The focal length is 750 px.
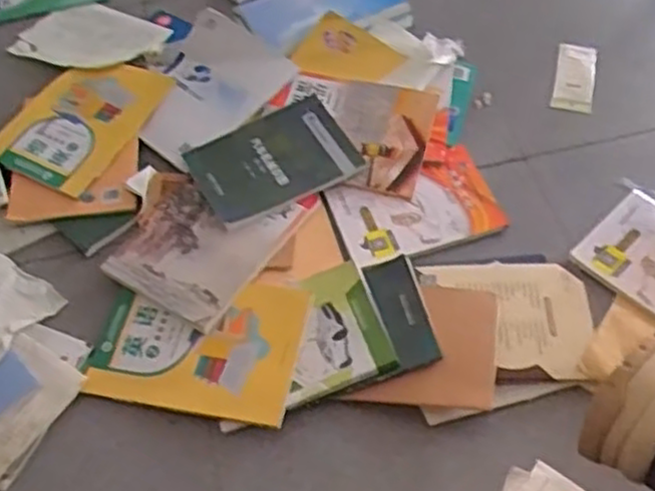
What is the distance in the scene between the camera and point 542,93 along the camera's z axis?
49.53 inches

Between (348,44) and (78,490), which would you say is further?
(348,44)

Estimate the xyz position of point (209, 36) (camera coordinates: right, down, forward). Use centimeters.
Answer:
(-20.1, -35.6, 127.5)

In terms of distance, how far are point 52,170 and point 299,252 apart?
416mm

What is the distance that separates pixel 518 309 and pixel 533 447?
7.17 inches

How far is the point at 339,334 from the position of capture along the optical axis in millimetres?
1005

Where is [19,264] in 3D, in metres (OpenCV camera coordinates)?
(-0.453, 0.027, 1.105)

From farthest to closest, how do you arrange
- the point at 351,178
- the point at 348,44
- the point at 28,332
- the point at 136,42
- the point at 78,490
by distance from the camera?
1. the point at 136,42
2. the point at 348,44
3. the point at 351,178
4. the point at 28,332
5. the point at 78,490

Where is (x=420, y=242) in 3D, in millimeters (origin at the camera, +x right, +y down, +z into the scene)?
(136, -4, 1090)

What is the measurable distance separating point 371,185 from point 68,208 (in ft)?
1.514

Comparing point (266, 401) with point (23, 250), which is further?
point (23, 250)

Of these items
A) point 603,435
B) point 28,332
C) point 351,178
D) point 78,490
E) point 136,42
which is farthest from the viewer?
point 136,42

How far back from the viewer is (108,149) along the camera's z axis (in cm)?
120.5

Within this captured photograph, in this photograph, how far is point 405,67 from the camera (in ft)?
4.147

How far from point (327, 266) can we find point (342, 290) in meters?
0.046

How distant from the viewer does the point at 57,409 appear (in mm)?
986

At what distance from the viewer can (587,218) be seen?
1126mm

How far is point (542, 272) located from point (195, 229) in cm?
50.8

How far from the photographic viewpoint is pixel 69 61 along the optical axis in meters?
1.363

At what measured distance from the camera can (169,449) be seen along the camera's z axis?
957 mm

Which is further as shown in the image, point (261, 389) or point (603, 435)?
point (261, 389)

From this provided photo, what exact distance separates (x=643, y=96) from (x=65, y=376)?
0.987 meters

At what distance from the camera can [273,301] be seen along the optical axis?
41.47 inches
